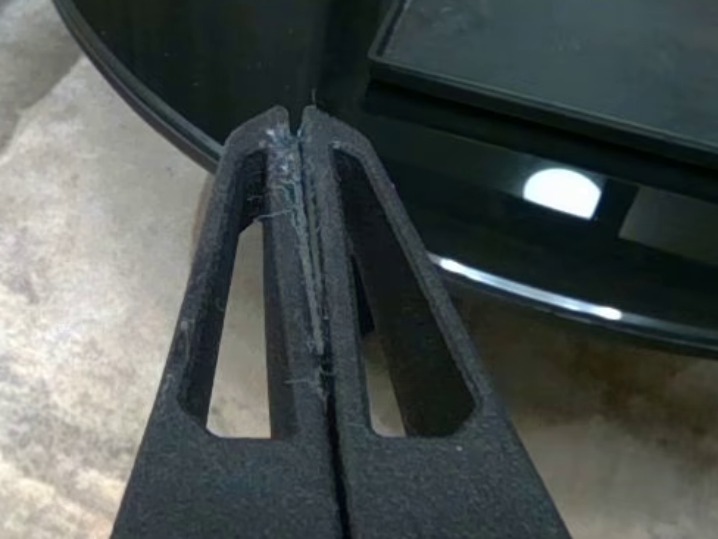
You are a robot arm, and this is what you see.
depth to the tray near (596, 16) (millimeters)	624
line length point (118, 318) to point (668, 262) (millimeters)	619
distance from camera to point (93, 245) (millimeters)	1027
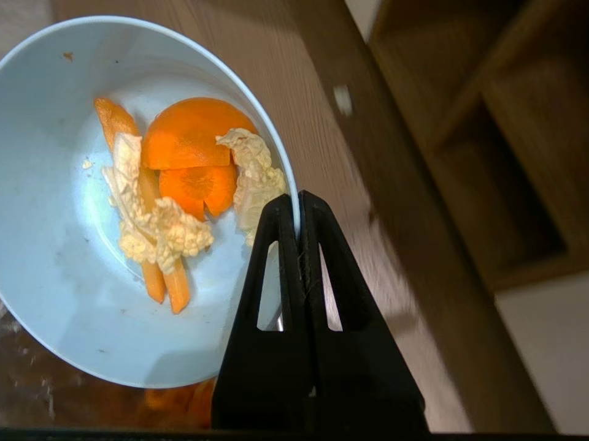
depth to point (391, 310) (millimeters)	578
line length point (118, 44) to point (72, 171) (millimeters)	82
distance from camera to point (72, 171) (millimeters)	202
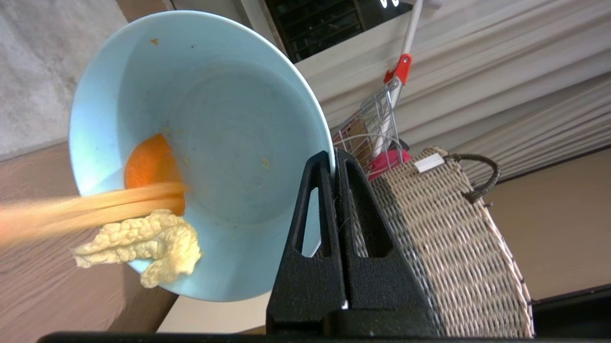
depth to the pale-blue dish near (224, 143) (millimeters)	182
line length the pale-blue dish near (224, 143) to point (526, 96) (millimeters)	1671
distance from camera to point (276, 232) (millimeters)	177
